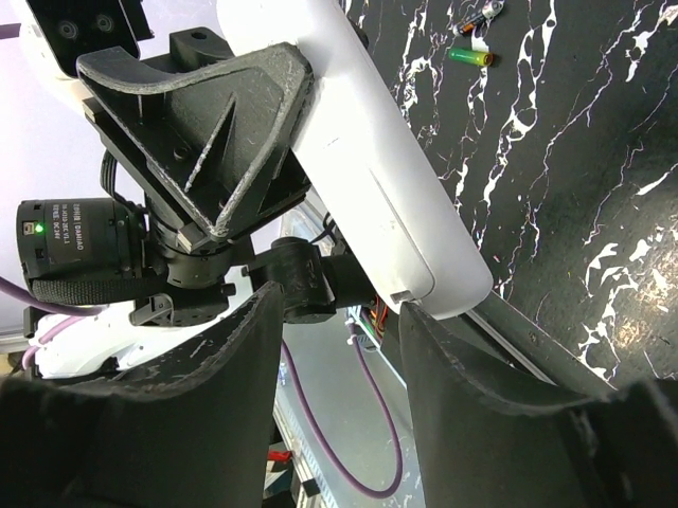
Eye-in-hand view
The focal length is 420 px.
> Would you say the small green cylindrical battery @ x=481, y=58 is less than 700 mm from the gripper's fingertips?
Yes
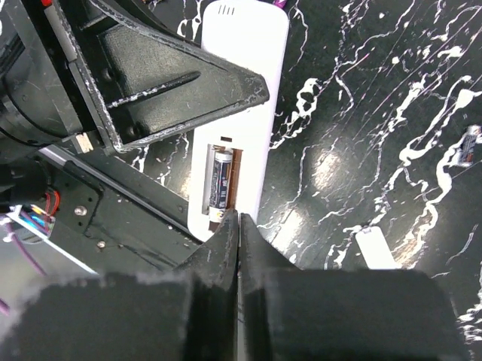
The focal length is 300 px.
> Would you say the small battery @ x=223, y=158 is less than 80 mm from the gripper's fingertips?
Yes
